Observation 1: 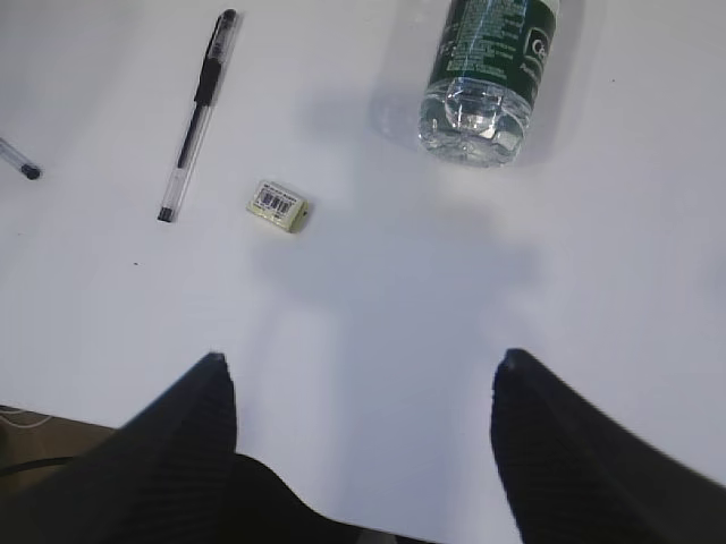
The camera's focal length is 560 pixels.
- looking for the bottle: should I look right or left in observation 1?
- Right
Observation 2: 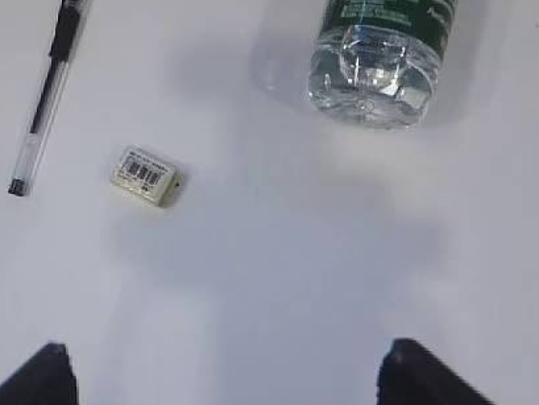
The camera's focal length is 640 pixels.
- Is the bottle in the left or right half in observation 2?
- Right
